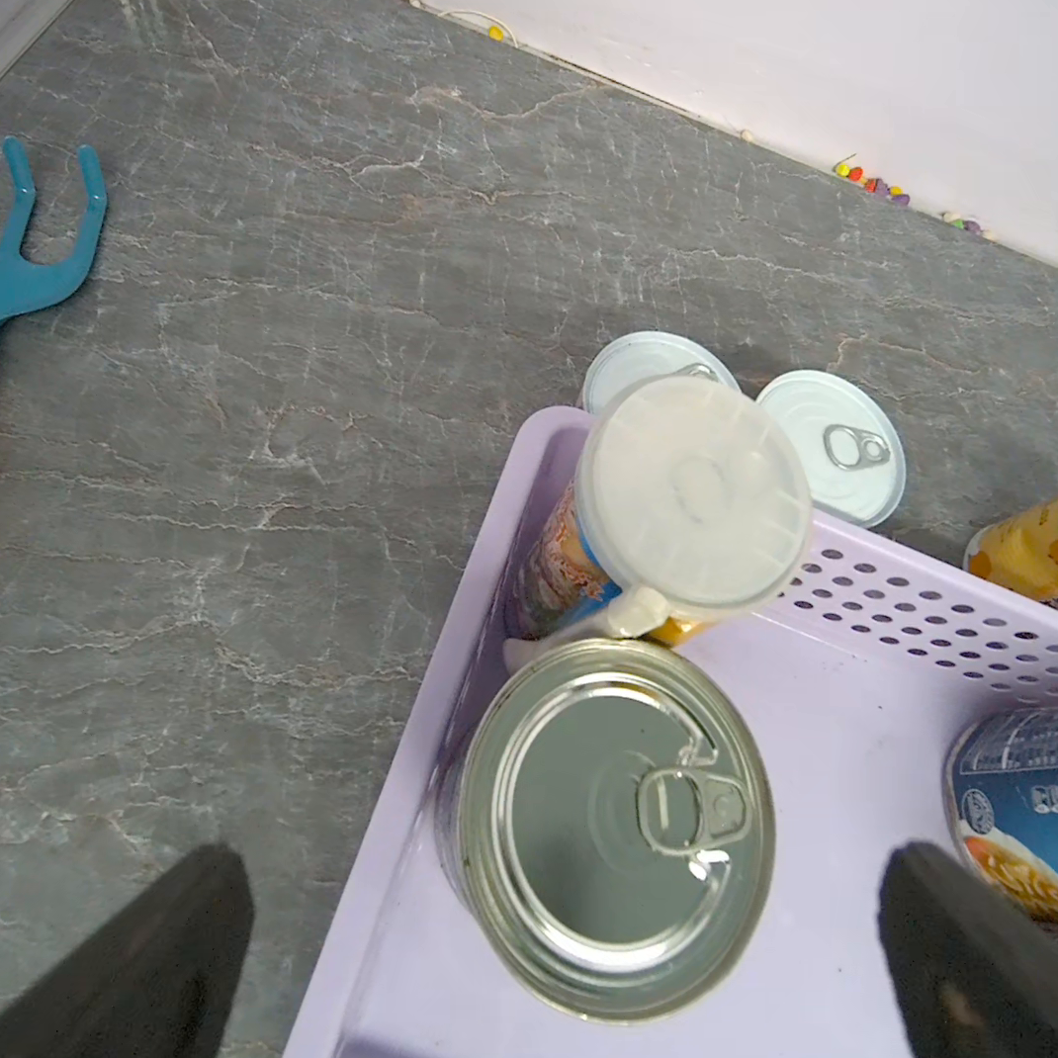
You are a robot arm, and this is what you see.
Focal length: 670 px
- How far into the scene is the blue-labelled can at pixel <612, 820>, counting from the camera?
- About 0.163 m.
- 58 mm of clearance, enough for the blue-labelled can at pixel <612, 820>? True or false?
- False.
